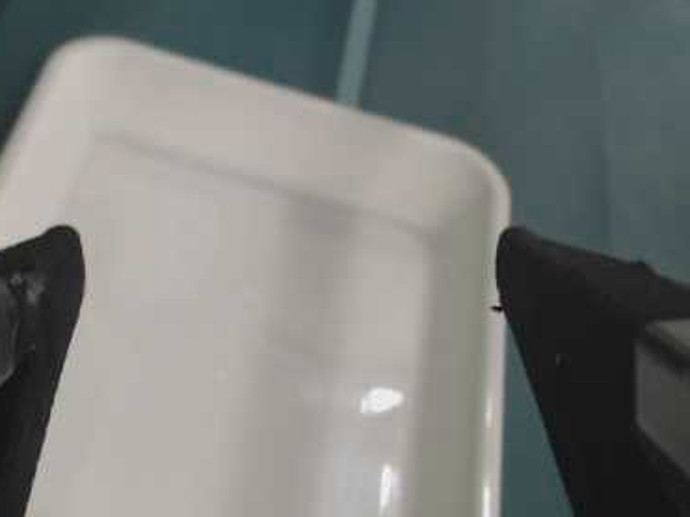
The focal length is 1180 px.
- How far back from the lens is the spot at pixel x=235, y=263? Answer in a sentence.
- The estimated depth of the spot at pixel x=235, y=263 from the camera is 529 mm.
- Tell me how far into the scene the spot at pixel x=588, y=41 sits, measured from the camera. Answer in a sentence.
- Along the camera's viewing axis, the spot at pixel x=588, y=41 is 714 mm out.
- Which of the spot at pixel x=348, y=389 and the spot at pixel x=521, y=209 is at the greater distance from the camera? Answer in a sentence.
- Out of the spot at pixel x=348, y=389 and the spot at pixel x=521, y=209, the one further from the camera is the spot at pixel x=521, y=209.
